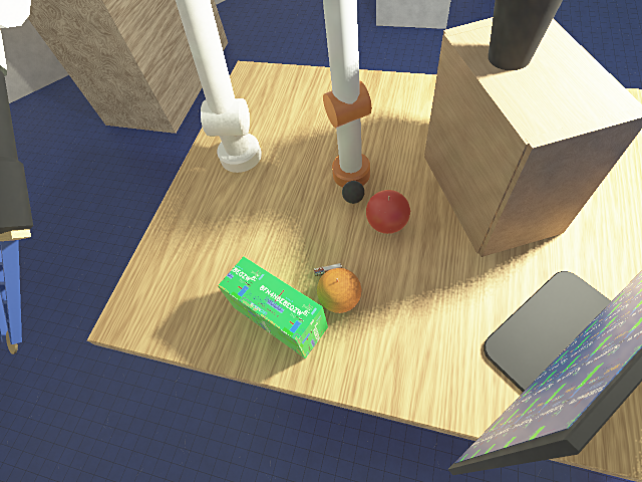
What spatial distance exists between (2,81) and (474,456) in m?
0.535

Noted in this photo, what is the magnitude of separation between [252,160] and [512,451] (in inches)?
29.44

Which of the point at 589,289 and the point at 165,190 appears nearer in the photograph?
the point at 589,289

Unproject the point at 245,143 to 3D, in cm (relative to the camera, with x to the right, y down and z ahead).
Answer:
(-16.2, -20.9, 87.8)

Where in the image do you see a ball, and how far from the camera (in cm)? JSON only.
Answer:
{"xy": [353, 192], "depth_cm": 79.8}

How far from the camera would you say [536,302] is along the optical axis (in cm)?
68.0

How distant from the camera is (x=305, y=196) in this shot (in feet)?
2.812

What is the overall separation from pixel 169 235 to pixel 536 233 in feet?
2.295

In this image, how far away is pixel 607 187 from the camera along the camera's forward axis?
79.1 centimetres

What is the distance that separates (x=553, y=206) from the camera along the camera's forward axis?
2.134ft

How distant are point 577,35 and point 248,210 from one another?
2.428 meters

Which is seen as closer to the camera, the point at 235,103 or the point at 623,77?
the point at 235,103

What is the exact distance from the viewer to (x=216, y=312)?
0.742 m

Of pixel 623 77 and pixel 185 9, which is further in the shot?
pixel 623 77

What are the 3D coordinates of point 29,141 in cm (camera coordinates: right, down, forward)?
(-166.7, -57.1, 235.1)

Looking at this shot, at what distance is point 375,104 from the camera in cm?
97.6

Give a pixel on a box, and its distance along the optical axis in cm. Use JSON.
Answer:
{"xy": [275, 306], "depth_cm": 63.3}

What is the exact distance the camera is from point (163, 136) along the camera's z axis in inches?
88.74

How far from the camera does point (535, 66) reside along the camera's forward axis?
1.903 feet
